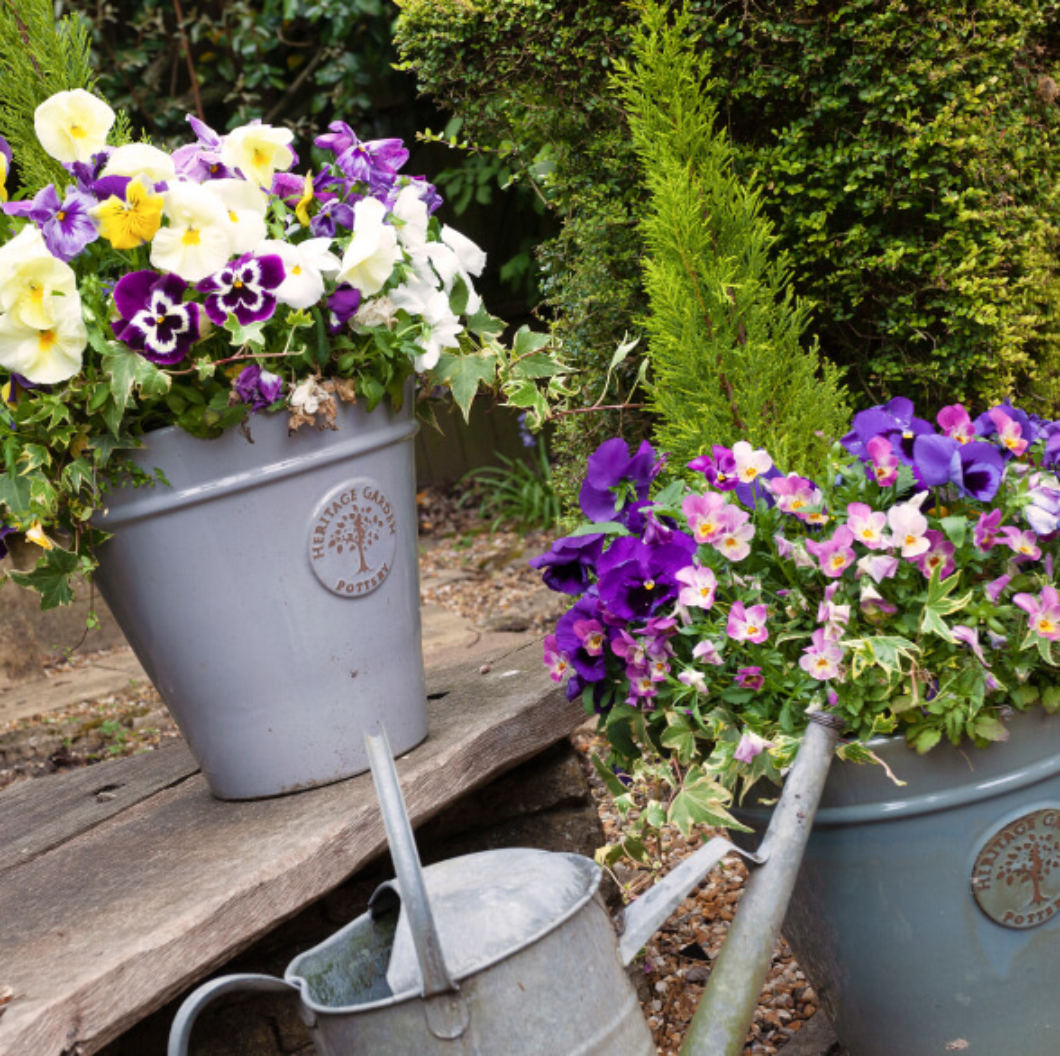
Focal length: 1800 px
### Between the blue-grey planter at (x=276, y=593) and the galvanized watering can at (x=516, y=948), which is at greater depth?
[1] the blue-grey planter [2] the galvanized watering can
1

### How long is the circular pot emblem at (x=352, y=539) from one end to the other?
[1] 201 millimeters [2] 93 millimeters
2

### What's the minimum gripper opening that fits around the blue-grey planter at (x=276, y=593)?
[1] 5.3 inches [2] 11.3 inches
2

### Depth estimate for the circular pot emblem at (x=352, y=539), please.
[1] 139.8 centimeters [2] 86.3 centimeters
1

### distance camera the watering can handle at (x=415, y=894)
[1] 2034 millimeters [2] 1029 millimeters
2

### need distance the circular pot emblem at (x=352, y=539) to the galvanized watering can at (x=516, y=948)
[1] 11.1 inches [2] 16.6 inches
2

